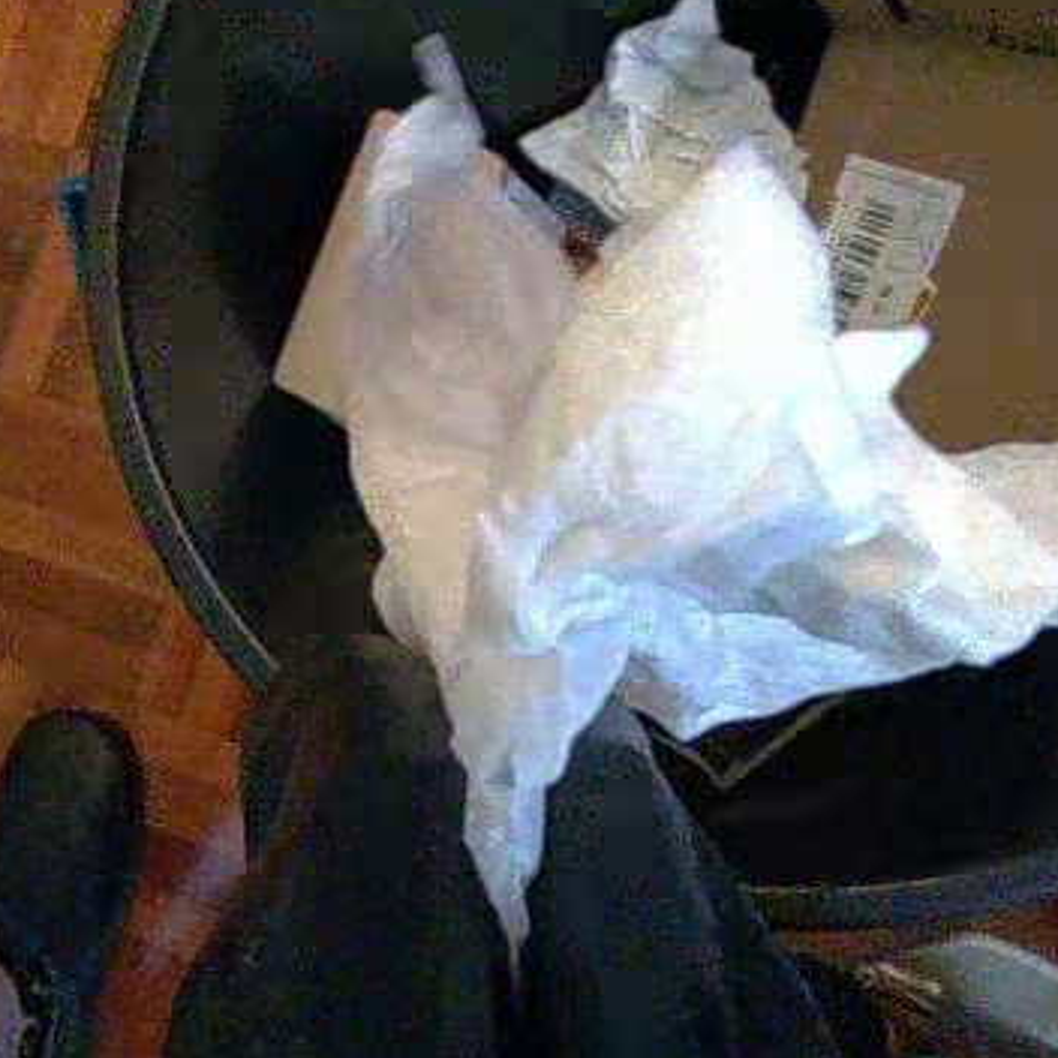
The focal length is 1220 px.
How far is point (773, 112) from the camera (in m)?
0.397
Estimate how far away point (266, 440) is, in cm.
32.0
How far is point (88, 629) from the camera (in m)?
0.592
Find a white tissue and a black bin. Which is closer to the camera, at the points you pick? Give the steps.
White tissue: at (683, 94), depth ≈ 39.0 cm
Black bin: at (220, 199), depth ≈ 30.2 cm
Compare the depths: 30.2 < 39.0
Answer: black bin
